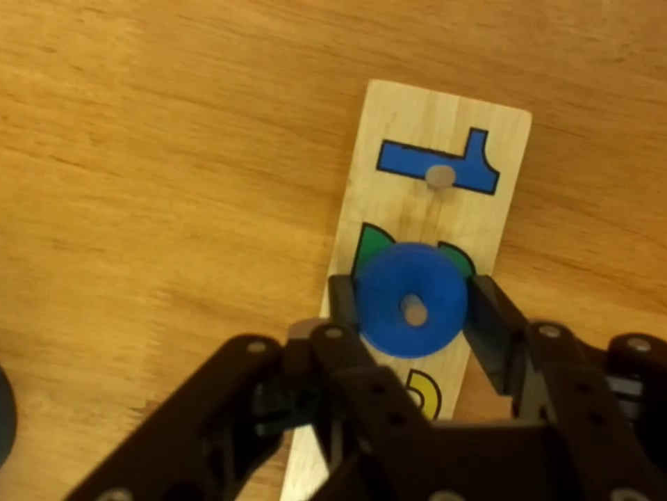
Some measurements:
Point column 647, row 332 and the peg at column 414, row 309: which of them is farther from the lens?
My answer is point column 647, row 332.

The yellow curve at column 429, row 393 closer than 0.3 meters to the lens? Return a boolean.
True

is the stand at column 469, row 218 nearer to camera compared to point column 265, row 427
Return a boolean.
False

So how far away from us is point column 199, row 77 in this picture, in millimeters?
Somewhere near 173 millimeters.

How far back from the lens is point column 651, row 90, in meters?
Its depth is about 0.173 meters.

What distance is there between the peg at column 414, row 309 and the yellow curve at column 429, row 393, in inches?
1.6 inches or so.

